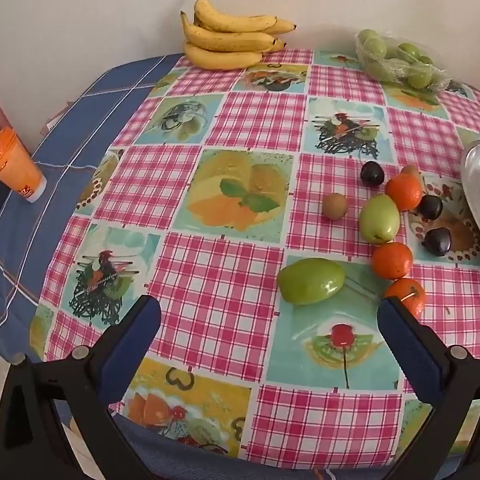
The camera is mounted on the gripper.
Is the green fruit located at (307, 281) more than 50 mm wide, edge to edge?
No

